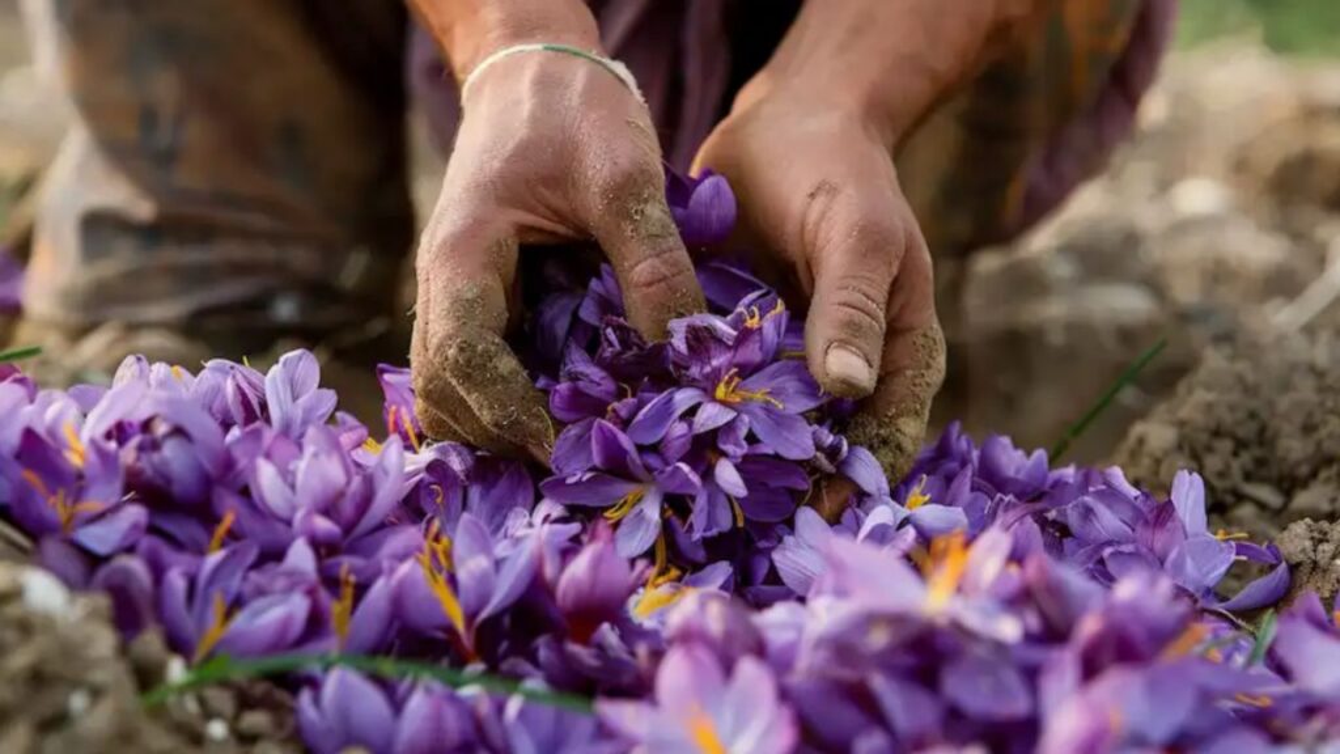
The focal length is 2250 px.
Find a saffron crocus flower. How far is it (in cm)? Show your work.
Pixel: (737, 380)
Endpoints: (675, 371), (819, 390)
Apparent size = sqrt((819 - 675)^2 + (390 - 371)^2) = 145 px
Physical size: about 5.1 cm
Depth = focal length * physical size / apparent size = 2250 * 5.1 / 145 = 79.1 cm
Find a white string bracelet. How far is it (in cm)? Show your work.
Pixel: (560, 50)
Endpoints: (480, 60), (631, 71)
Apparent size = sqrt((631 - 480)^2 + (71 - 60)^2) = 151 px
Physical size: about 6.0 cm
Depth = focal length * physical size / apparent size = 2250 * 6.0 / 151 = 89.4 cm
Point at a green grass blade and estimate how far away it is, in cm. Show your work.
Pixel: (361, 665)
Endpoints: (145, 694), (592, 702)
Apparent size = sqrt((592 - 145)^2 + (702 - 694)^2) = 447 px
Physical size: about 13.5 cm
Depth = focal length * physical size / apparent size = 2250 * 13.5 / 447 = 68.0 cm
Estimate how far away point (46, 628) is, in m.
0.659
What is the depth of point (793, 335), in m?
0.842
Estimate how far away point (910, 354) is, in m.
0.867
